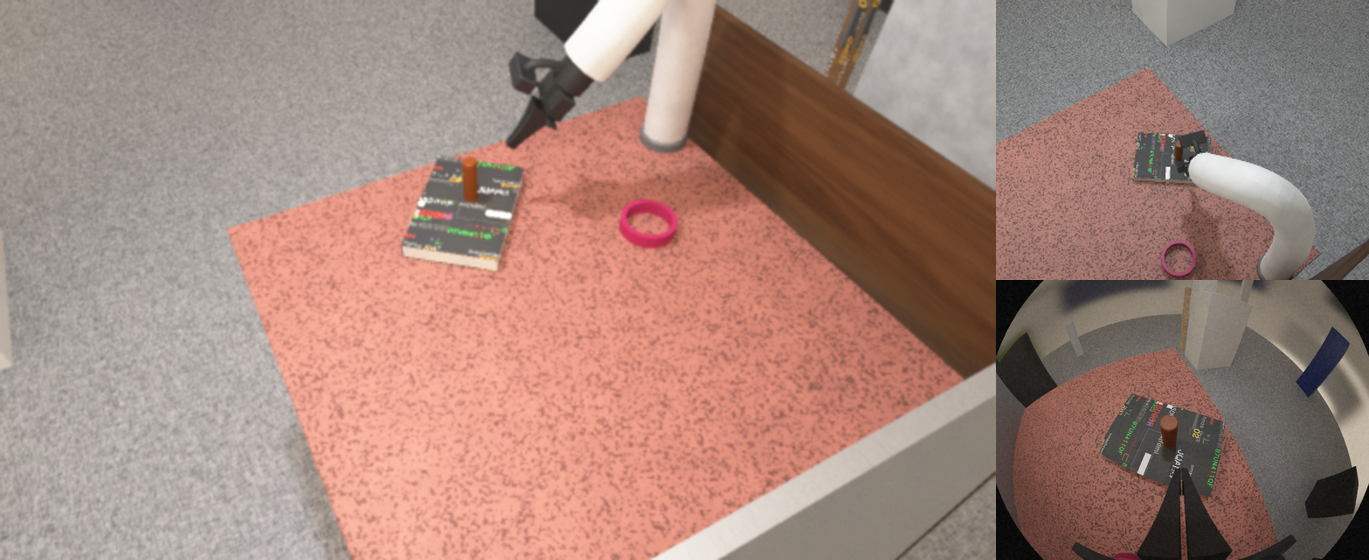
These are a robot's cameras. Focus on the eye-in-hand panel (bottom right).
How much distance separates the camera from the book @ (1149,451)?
The range from the camera to the book @ (1149,451) is 21.3 cm.

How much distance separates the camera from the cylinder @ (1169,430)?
The range from the camera to the cylinder @ (1169,430) is 15.0 cm.

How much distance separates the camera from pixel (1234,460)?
The range from the camera to pixel (1234,460) is 24.3 cm.

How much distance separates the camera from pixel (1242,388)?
The range from the camera to pixel (1242,388) is 134.8 cm.

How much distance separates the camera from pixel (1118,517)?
The range from the camera to pixel (1118,517) is 16.1 cm.

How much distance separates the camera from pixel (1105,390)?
The range from the camera to pixel (1105,390) is 31.1 cm.

